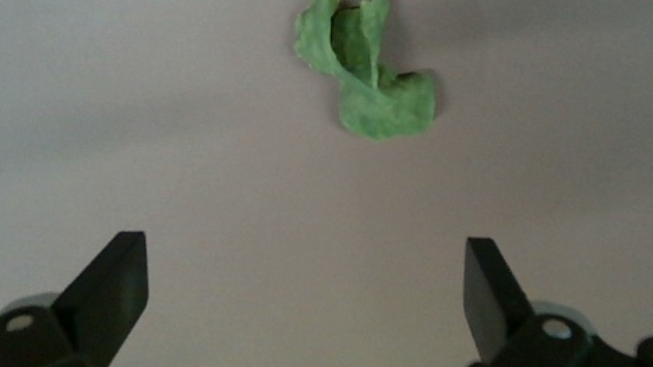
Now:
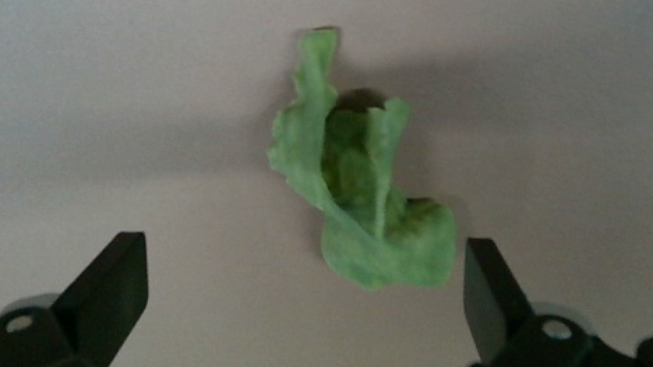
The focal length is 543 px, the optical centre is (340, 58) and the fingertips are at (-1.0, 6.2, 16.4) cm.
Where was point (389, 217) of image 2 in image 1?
[382, 78]
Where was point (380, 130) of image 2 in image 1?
[369, 14]
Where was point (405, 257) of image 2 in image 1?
[396, 103]
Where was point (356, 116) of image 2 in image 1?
[353, 11]
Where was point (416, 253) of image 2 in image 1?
[404, 101]
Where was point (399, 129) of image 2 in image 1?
[384, 15]
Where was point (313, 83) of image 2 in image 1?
out of view
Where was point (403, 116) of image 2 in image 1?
[386, 6]
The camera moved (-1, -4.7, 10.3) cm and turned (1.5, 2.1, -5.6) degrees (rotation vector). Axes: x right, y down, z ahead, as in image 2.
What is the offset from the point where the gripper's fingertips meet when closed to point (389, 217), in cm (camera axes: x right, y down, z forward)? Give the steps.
Match in image 1: (382, 78)
Lens distortion: small
With the camera's turn undone = (382, 78) rotated by (-1.5, -2.1, 5.6) degrees = (359, 95)
Shift in y = 95 - 217 = -122 px
Pixels from centre = 95 - 58 = 37 px
Depth = (focal length * move down - pixels from centre * move ahead) / shift = (543 * (-4.7) - 37 * 10.3) / (-122) = (-2552.1 - 381.1) / (-122) = -2933.2 / (-122) = 24.0 cm
Right of the camera = (x - centre x) * depth / focal length = (389 - 340) * 24.0 / 543 = 2.2 cm
Down from the camera = (y - centre y) * depth / focal length = (217 - 58) * 24.0 / 543 = 7.0 cm
From the fingertips = (right, down, depth) - fingertips = (2.2, 7.0, 24.0) - (-1.0, 6.2, 16.4) = (3.2, 0.8, 7.6) cm
Between the fingers? no
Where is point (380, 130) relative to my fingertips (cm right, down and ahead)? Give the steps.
Match in image 1: (369, 14)
Lens distortion: small
With the camera's turn undone = (369, 14) rotated by (-1.5, -2.1, 5.6) degrees = (353, 30)
Shift in y = 30 - 130 = -100 px
Pixels from centre = 30 - 58 = -28 px
Depth = (focal length * move down - pixels from centre * move ahead) / shift = (543 * (-4.7) - (-28) * 10.3) / (-100) = (-2552.1 - (-288.4)) / (-100) = -2263.7 / (-100) = 22.6 cm
Right of the camera = (x - centre x) * depth / focal length = (380 - 340) * 22.6 / 543 = 1.7 cm
Down from the camera = (y - centre y) * depth / focal length = (130 - 58) * 22.6 / 543 = 3.0 cm
From the fingertips = (right, down, depth) - fingertips = (1.7, 3.0, 22.6) - (-1.0, 6.2, 16.4) = (2.7, -3.2, 6.2) cm
Between the fingers? no
